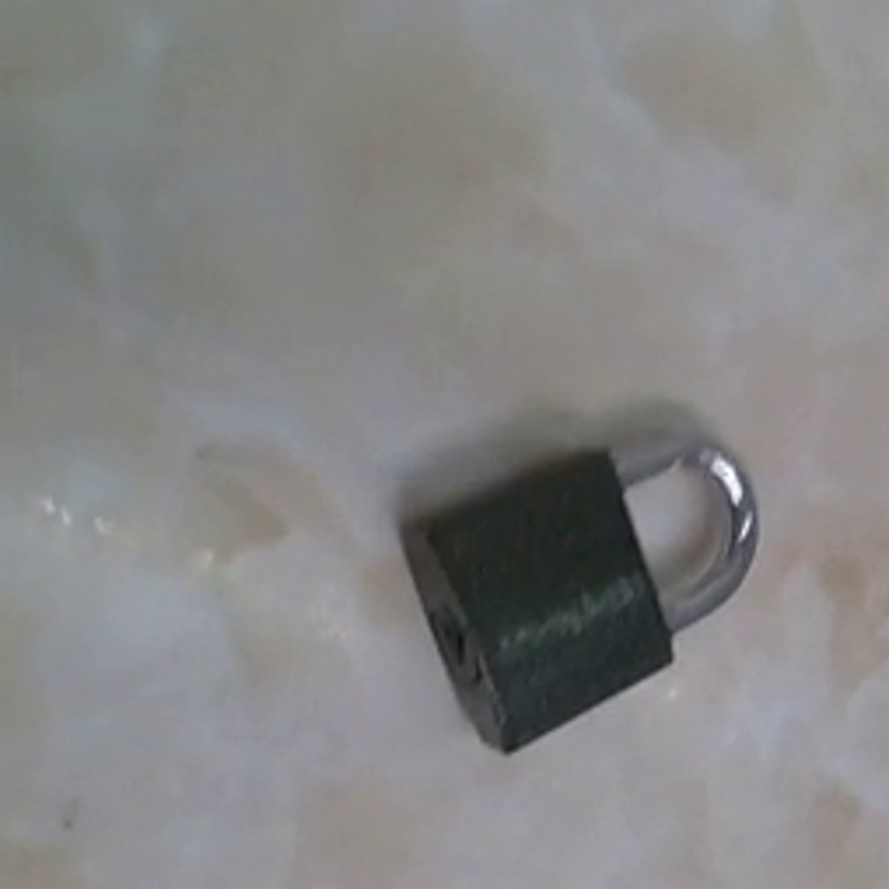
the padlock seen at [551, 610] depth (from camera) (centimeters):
18
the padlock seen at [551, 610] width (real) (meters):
0.03
